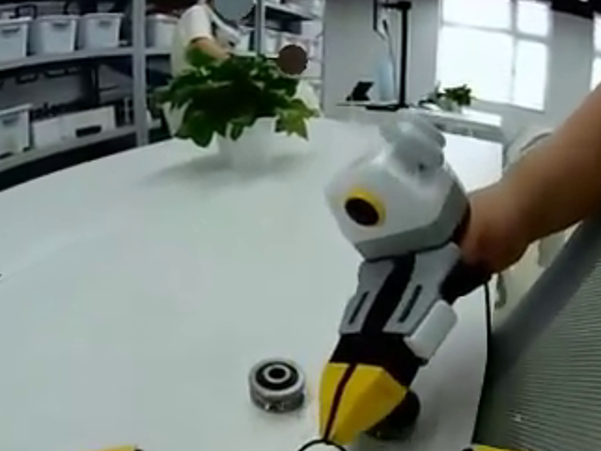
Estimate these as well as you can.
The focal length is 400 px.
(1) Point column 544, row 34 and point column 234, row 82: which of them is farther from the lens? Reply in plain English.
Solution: Point column 544, row 34 is more distant.
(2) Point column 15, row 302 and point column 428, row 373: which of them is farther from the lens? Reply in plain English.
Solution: Point column 15, row 302 is more distant.
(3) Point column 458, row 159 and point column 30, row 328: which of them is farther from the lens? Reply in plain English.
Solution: Point column 458, row 159 is more distant.
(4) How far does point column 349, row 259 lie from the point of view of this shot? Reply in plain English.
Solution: Somewhere near 49.1 cm.
